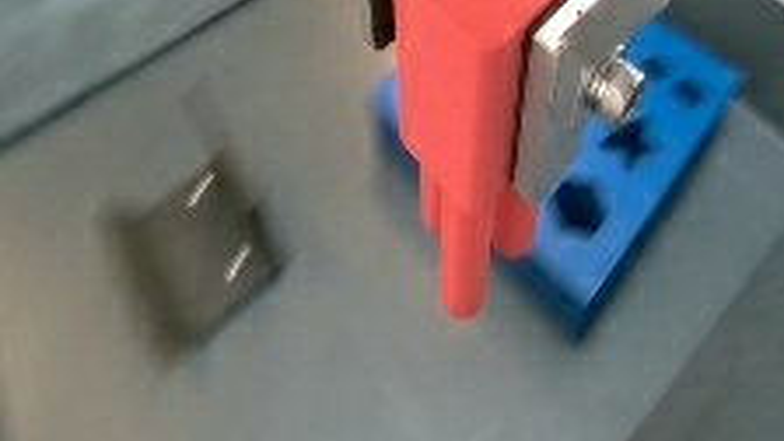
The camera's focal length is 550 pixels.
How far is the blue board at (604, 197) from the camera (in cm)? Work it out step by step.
Physical size ≈ 23.1 cm
Edge pixels: (542, 301), (695, 46)
Size in pixels = √((695 − 542)² + (301 − 46)²) = 297 px
Depth = focal length × physical size ÷ size in pixels = 550 × 23.1 ÷ 297 = 42.8 cm
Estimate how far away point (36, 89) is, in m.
0.543
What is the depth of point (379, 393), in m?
0.403
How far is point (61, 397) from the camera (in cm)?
41.1
